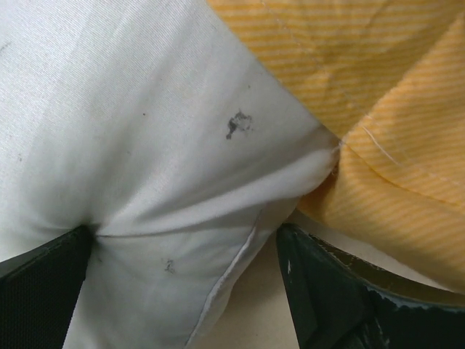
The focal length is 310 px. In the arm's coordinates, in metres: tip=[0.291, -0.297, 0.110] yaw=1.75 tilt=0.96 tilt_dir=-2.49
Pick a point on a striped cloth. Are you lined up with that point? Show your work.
Striped cloth: at (391, 65)
Where the gripper would land if it went straight down: (187, 228)
Offset right in the picture ≈ 0.082 m
Offset up in the picture ≈ 0.061 m
Picture right, in the arm's axes = (cos(yaw), sin(yaw)) = (cos(1.75), sin(1.75)) = (-0.178, 0.984)
Picture up, in the arm's axes = (-sin(yaw), cos(yaw)) = (-0.984, -0.178)
Move = offset right · picture right + offset up · picture up = 0.082 · (-0.178, 0.984) + 0.061 · (-0.984, -0.178) = (-0.075, 0.070) m
Goal = tip + move = (0.291, -0.297) + (-0.075, 0.070) = (0.216, -0.227) m
Length of the move = √((-0.075)² + 0.070²) = 0.103 m
Lined up (within 0.02 m)? 0.103 ≥ 0.02, so no
